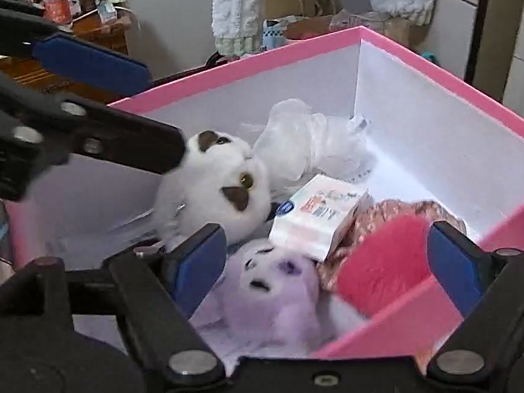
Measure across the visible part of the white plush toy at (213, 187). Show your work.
Physical span ≈ 7.3 cm
Edges: (159, 187), (269, 187)
Apparent span = 269 - 159 = 110 px
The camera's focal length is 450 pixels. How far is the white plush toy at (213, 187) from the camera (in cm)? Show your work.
Depth = focal length × physical span / apparent span = 450 × 7.3 / 110 = 29.9 cm
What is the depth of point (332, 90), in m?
0.378
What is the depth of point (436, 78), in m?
0.314
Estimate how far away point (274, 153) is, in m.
0.329
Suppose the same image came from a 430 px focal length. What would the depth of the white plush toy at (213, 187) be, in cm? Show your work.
Depth = focal length × physical span / apparent span = 430 × 7.3 / 110 = 28.5 cm
